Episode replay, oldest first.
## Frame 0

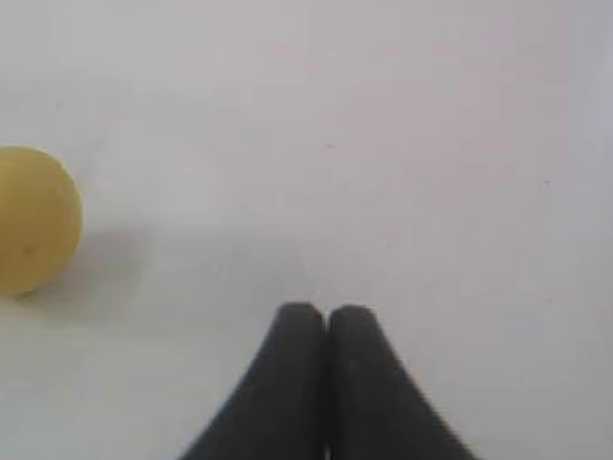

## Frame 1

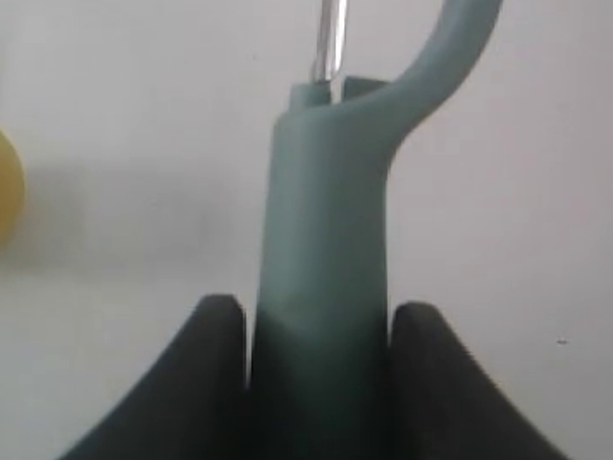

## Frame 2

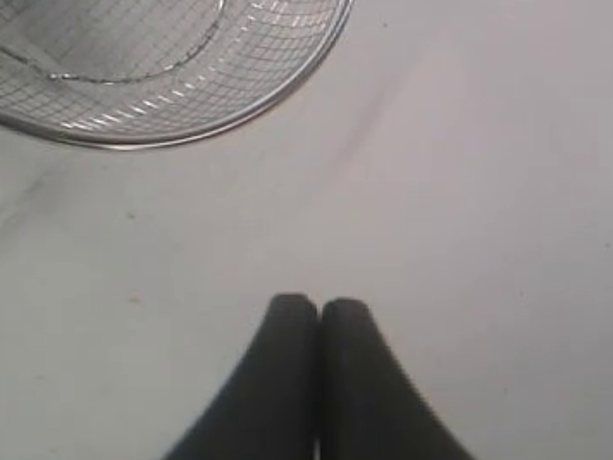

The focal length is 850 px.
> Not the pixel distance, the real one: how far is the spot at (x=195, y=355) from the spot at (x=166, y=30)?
Best guess: 14.5 cm.
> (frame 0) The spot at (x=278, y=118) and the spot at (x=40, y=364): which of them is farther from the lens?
My answer is the spot at (x=278, y=118).
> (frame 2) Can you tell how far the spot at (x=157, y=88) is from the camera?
Maybe 37.5 cm.
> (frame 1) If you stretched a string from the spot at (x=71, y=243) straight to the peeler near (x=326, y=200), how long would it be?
About 31.7 cm, straight-line.
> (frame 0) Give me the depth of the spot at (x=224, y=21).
Estimated at 57.5 cm.
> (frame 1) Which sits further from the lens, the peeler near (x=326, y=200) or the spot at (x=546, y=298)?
I think the spot at (x=546, y=298).
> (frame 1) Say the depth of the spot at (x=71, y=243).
It's 40.7 cm away.
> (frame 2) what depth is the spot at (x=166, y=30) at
Roughly 38.1 cm from the viewpoint.
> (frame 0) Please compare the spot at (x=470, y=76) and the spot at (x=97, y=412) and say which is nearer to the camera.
It looks like the spot at (x=97, y=412) is nearer.
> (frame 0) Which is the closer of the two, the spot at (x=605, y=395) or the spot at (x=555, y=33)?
That would be the spot at (x=605, y=395).
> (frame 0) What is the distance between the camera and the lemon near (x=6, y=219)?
Roughly 32.2 cm from the viewpoint.
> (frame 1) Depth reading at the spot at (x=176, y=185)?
42.8 cm or so.
